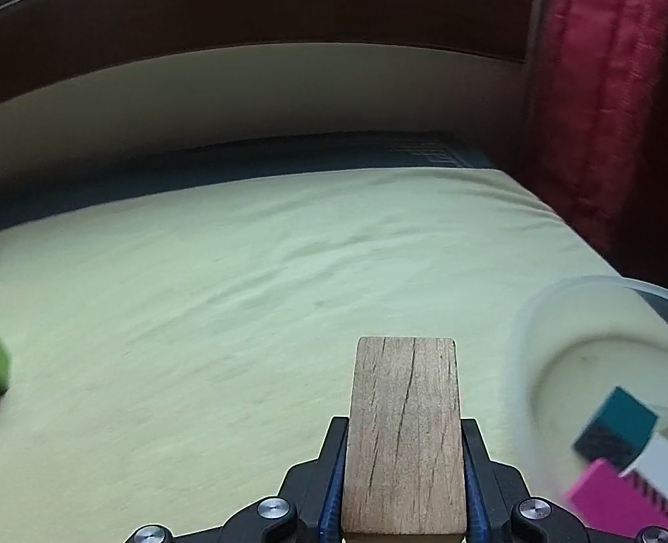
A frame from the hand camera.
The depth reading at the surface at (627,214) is 34 cm.
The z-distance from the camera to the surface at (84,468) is 16 cm.
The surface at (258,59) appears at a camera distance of 41 cm.
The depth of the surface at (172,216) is 32 cm.
